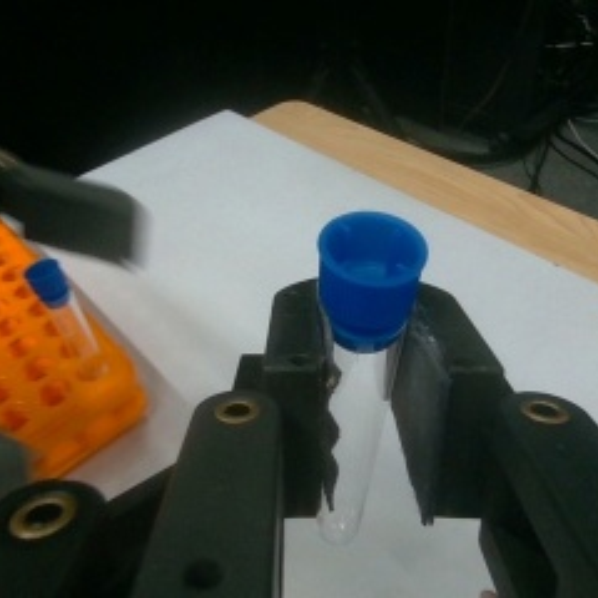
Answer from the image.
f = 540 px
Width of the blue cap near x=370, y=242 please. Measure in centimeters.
That'd be about 1.2 cm.
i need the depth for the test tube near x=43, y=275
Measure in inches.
I'd estimate 9.4 in.
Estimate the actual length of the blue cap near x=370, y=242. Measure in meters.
Maybe 0.019 m.
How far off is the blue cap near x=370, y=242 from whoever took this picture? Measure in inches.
Close to 2.9 in.
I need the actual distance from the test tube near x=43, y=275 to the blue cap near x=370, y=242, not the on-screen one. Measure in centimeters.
My estimate is 20.8 cm.
